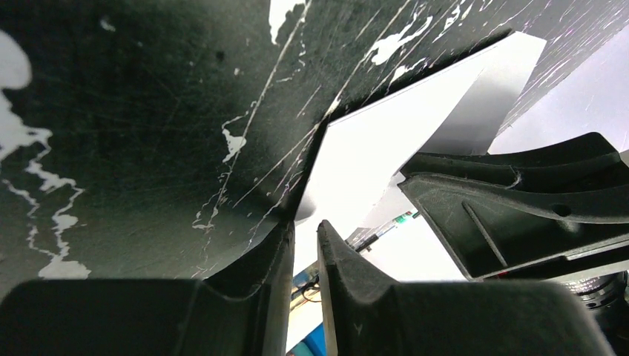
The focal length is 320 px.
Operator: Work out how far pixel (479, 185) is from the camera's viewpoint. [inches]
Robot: Roughly 6.8 inches from the viewpoint.
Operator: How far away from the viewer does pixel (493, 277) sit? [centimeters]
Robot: Looks like 19.1 centimeters.
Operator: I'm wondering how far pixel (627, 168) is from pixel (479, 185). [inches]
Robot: It comes to 3.4 inches.
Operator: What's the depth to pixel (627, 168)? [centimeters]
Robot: The depth is 17.8 centimeters.
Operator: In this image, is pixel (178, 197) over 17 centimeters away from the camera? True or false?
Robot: False.
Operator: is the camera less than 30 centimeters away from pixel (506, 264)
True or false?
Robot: True.
